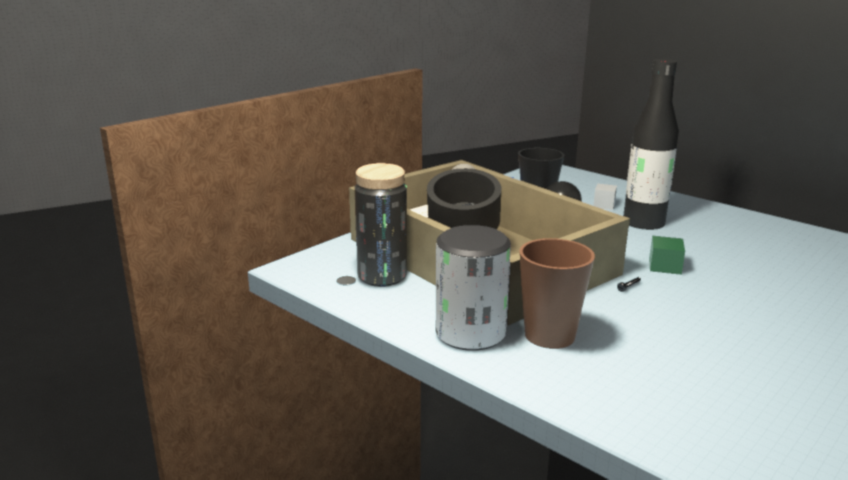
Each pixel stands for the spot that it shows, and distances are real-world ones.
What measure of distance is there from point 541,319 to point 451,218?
0.202 meters

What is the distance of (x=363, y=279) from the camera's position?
0.872 meters

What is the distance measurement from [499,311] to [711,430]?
0.722 feet

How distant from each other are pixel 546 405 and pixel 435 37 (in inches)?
155.98

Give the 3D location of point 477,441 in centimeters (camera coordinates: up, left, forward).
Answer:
(-56.6, -15.0, 206.5)

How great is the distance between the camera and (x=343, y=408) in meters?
1.603

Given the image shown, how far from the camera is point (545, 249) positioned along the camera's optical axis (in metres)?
0.767

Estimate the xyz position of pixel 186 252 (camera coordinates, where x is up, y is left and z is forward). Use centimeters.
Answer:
(-2.0, 38.7, 119.8)

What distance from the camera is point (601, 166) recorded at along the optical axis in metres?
1.433

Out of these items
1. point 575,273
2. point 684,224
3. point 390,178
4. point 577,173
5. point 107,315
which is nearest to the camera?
point 575,273

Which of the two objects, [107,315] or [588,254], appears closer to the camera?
[588,254]

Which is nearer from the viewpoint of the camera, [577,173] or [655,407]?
[655,407]

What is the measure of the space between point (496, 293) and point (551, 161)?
16.44 inches

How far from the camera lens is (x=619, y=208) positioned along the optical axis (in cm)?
112.1

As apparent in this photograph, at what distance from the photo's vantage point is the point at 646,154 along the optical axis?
39.54 inches

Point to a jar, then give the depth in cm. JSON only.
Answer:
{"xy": [381, 224], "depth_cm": 83.5}

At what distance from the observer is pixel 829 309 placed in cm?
82.8

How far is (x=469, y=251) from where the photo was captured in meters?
0.700
